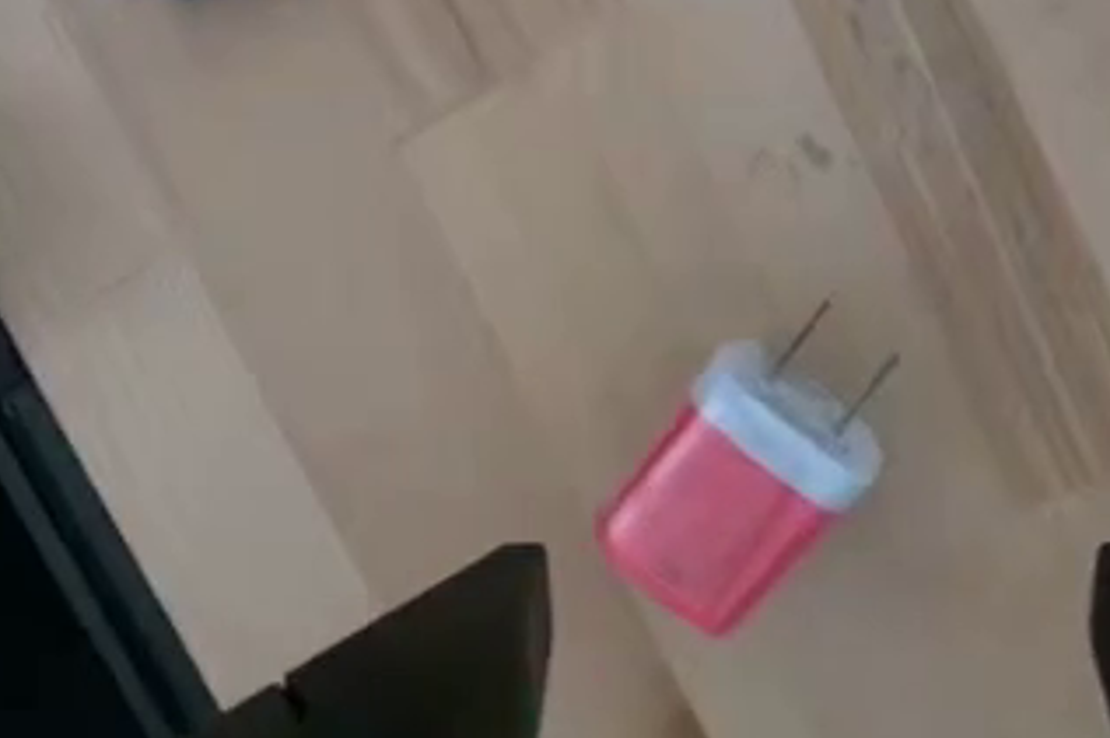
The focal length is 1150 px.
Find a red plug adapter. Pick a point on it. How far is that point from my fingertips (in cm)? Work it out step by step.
Where the fingertips would meet: pixel (821, 594), depth ≈ 10.9 cm
Red plug adapter: pixel (761, 463), depth ≈ 15.7 cm
Ahead = object depth − fingertip depth = 15.7 − 10.9 = 4.8 cm
Right of the fingertips ≈ -0.3 cm
Down from the fingertips ≈ -1.0 cm
Total distance = √(ahead² + right² + down²) = √(4.8² + (-0.3)² + (-1.0)²) = 4.9 cm
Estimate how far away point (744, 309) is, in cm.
18.2
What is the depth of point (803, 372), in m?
0.18
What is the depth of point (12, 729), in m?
0.23
